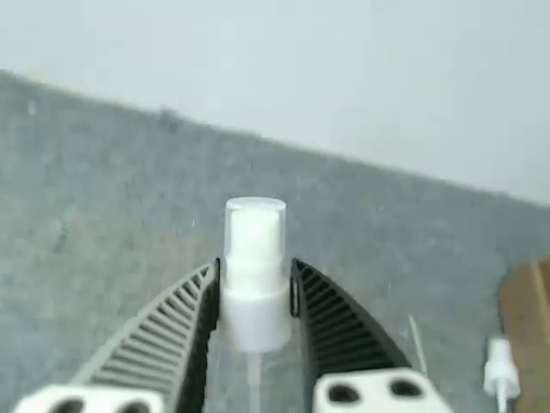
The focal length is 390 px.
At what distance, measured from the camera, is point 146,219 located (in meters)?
0.37

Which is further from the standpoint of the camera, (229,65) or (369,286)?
(229,65)

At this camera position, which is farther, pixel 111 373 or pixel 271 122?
pixel 271 122

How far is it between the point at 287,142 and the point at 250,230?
0.38 m

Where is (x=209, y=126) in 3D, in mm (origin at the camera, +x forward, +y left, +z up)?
(484, 81, 102)

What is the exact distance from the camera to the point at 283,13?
0.39 metres

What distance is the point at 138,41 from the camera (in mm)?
437

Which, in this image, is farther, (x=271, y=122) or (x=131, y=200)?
(x=271, y=122)

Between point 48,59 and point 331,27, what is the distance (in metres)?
0.35

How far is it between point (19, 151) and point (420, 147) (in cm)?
44.4

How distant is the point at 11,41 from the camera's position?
0.47m

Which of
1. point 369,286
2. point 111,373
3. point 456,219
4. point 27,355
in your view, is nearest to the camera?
point 111,373

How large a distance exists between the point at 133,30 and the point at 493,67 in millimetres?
377

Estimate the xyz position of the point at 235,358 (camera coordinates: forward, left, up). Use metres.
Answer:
(0.288, 0.028, -0.111)

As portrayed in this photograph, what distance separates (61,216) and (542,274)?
43.0 cm

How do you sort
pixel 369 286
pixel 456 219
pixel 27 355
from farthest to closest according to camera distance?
pixel 456 219
pixel 369 286
pixel 27 355

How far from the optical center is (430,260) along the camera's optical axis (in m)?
0.38

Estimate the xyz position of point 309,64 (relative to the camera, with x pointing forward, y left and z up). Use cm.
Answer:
(41.4, -3.8, 15.4)

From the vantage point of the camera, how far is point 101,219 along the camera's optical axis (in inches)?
14.34

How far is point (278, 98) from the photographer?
449mm

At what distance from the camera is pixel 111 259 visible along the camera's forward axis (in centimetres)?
33.6

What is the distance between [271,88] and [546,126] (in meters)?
0.30

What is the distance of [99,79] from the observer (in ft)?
1.58
